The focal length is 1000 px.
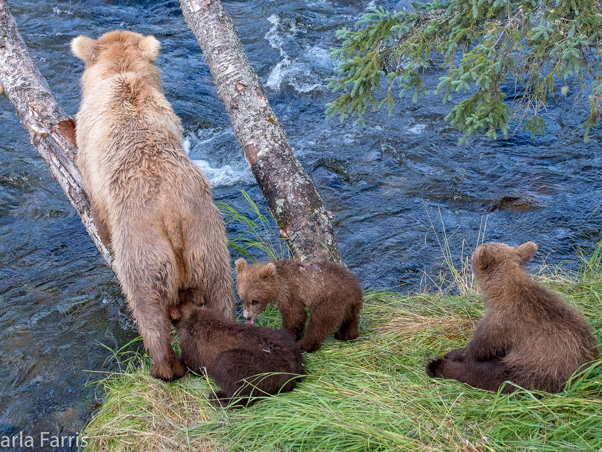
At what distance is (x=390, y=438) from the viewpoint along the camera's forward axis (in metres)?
6.03

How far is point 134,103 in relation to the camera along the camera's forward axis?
8.97 m

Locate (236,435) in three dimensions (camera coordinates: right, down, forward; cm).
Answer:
(-43, 139, 663)

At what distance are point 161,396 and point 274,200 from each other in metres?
3.04

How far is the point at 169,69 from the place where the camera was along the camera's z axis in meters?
21.9

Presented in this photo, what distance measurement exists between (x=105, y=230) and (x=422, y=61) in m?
3.87

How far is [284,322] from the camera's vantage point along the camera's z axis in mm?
8681

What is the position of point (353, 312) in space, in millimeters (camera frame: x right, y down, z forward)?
(452, 748, 8576)

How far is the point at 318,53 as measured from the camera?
2254cm

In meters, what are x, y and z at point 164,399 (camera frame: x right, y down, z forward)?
(-1.06, 1.34, 7.73)

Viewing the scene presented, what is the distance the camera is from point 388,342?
8.63 m

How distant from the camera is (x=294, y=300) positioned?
8540mm

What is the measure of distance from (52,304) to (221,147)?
6.92 meters

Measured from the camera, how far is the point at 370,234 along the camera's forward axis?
14.0 m

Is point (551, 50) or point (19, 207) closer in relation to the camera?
point (551, 50)

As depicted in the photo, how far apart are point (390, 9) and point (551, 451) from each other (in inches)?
776

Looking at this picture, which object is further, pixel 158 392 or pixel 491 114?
pixel 491 114

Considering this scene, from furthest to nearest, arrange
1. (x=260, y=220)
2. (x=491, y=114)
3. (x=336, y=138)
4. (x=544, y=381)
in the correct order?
1. (x=336, y=138)
2. (x=260, y=220)
3. (x=491, y=114)
4. (x=544, y=381)

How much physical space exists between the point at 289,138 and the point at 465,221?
498 centimetres

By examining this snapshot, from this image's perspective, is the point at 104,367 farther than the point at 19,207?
No

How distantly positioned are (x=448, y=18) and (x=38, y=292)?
19.6 feet

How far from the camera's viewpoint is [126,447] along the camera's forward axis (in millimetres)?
7035

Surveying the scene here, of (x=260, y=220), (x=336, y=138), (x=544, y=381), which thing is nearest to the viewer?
(x=544, y=381)
